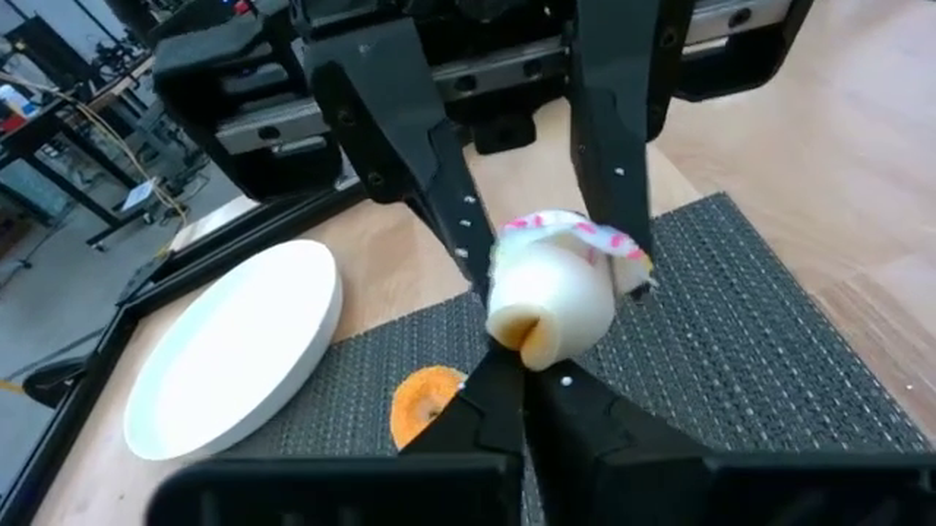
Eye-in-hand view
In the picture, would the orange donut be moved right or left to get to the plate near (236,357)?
left
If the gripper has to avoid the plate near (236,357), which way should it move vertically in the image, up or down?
up
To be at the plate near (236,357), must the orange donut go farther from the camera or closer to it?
farther
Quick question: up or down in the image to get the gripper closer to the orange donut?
down
